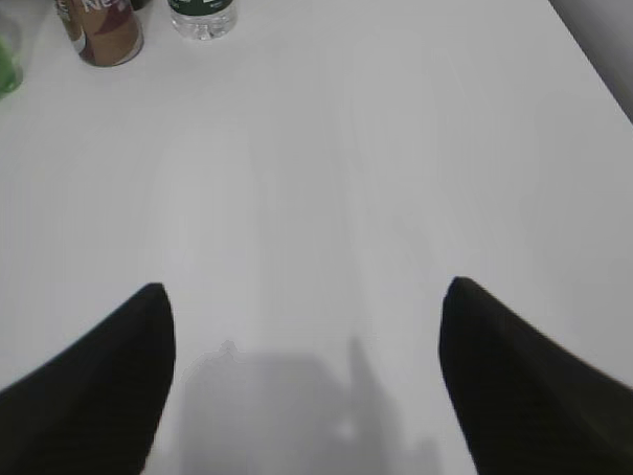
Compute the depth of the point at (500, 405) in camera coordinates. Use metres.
Somewhere near 0.091 m.
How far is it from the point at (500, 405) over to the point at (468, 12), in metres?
That's roughly 0.467 m.
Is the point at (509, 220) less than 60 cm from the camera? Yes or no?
yes
